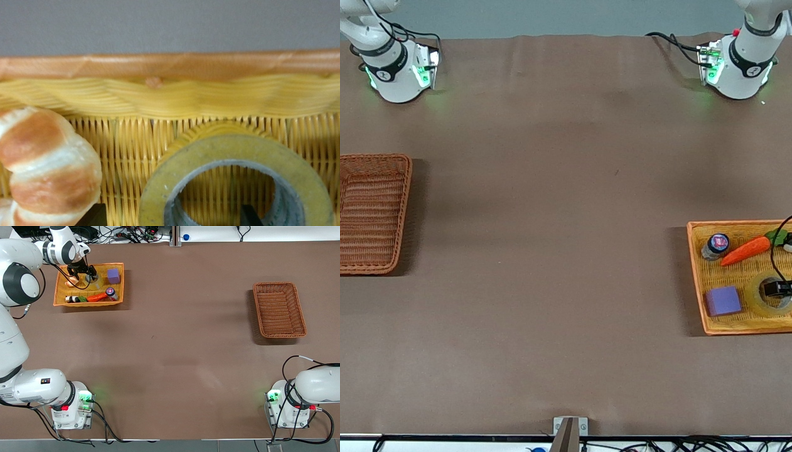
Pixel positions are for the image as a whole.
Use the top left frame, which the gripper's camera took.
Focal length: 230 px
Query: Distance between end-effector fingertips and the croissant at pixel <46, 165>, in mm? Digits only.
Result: 89
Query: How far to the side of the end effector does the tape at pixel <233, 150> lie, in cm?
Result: right: 3.5
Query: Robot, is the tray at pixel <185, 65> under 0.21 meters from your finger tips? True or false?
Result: true
